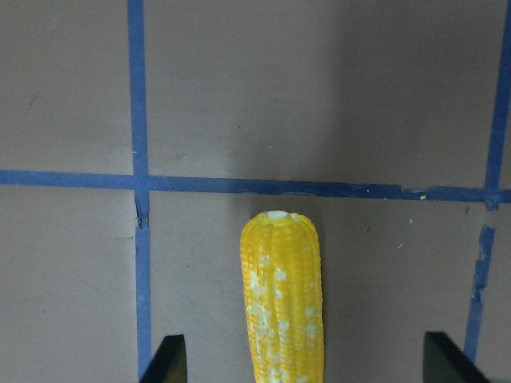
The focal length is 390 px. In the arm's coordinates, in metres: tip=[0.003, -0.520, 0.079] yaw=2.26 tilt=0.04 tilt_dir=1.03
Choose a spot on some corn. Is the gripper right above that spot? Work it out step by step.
Corn: pixel (281, 262)
Going straight down, the gripper lands at: (291, 285)
Gap right in the image ≈ -0.006 m
Gap up in the image ≈ 0.014 m
Image right, in the arm's axes = (cos(yaw), sin(yaw)) = (cos(2.26), sin(2.26)) = (-0.636, 0.772)
Image up, in the arm's axes = (-sin(yaw), cos(yaw)) = (-0.772, -0.636)
Move = gap right × image right + gap up × image up = -0.006 × (-0.636, 0.772) + 0.014 × (-0.772, -0.636) = (-0.007, -0.014) m
New position = tip + move = (0.003, -0.520) + (-0.007, -0.014) = (-0.004, -0.534) m
Distance to move = √((-0.007)² + (-0.014)²) = 0.016 m
Lined up (within 0.02 m)? 0.016 < 0.02, so yes
